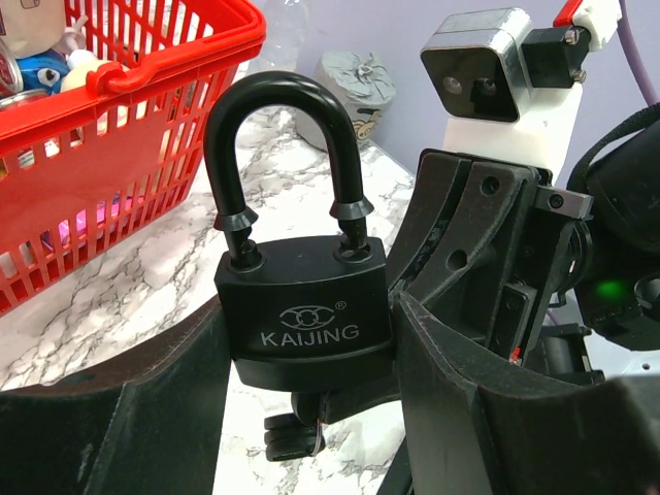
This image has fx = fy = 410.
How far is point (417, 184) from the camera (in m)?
0.188
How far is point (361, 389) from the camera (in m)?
0.161
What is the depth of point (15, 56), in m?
0.367
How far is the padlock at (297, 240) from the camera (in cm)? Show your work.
Actual size ≈ 9.5 cm
Opposite edges: (282, 72), (311, 391)
Size in pixels = sqrt((311 - 282)^2 + (391 - 72)^2) = 320 px
Distance = focal length * actual size / size in pixels = 410 * 9.5 / 320 = 12.2 cm
